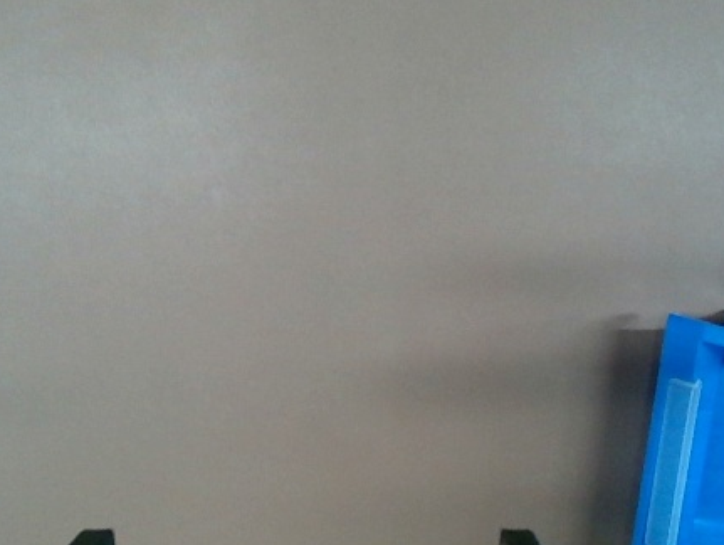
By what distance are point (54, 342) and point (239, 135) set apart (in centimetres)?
23.8

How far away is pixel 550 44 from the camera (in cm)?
52.3

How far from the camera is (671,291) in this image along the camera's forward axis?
548 mm

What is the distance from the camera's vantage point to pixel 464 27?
52.1 cm

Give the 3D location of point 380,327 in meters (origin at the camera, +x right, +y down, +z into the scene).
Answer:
(0.015, 0.047, 0.550)

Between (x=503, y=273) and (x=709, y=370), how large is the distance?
0.566 ft

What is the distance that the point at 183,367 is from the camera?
1.816 ft

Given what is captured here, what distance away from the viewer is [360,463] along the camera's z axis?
56.5 centimetres

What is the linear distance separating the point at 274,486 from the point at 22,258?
0.291 m

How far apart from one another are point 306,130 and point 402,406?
0.799 feet

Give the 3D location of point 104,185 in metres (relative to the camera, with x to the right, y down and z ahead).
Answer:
(-0.210, -0.070, 0.534)

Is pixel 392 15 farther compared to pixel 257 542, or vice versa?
pixel 257 542

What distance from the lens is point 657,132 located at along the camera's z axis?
53.1 centimetres

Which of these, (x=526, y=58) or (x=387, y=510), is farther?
(x=387, y=510)

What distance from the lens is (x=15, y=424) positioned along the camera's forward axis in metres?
0.559

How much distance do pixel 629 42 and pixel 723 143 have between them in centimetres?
11.1

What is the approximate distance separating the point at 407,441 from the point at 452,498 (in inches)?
2.70

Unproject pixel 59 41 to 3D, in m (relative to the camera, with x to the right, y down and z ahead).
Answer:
(-0.238, -0.181, 0.520)

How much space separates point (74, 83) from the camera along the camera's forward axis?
524 millimetres

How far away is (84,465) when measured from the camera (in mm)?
564

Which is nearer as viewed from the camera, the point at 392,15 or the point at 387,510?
the point at 392,15
